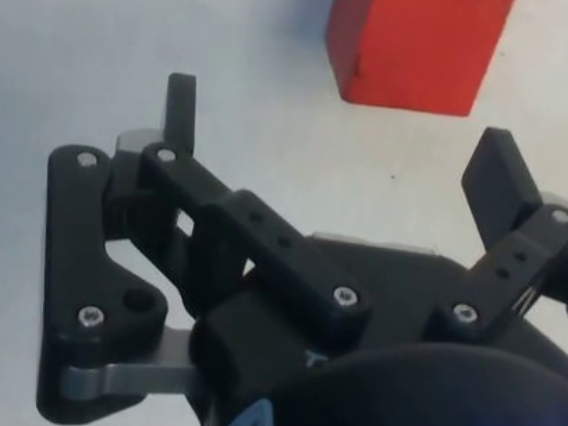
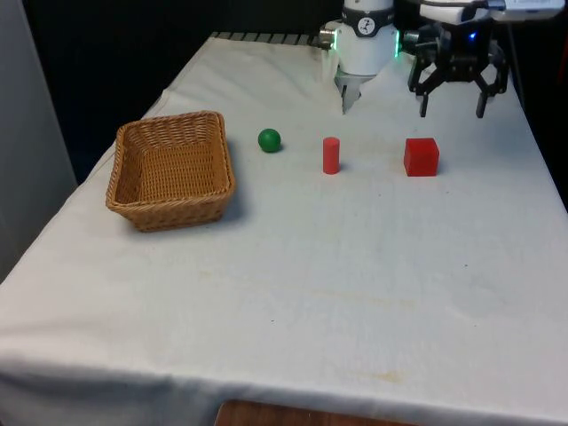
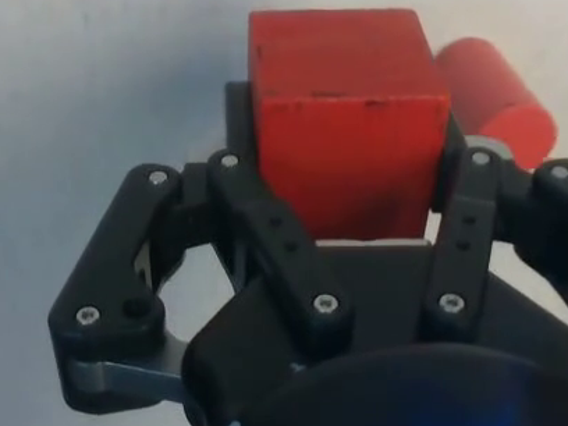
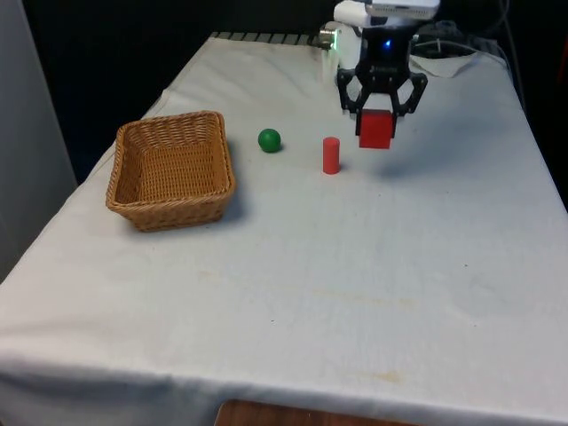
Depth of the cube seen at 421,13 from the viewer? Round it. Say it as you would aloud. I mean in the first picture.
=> Eleven inches
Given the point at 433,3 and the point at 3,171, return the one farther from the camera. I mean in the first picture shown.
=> The point at 3,171
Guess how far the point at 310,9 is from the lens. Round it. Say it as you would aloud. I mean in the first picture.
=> Thirteen inches
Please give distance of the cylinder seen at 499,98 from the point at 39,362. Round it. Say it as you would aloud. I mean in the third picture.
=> Ten inches
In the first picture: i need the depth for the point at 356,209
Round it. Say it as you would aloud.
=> Sixteen inches
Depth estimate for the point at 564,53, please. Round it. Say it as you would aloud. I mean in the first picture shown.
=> Fourteen inches
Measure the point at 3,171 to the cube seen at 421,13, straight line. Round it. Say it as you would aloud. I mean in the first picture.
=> Eight inches
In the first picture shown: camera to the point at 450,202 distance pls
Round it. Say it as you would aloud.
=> Sixteen inches
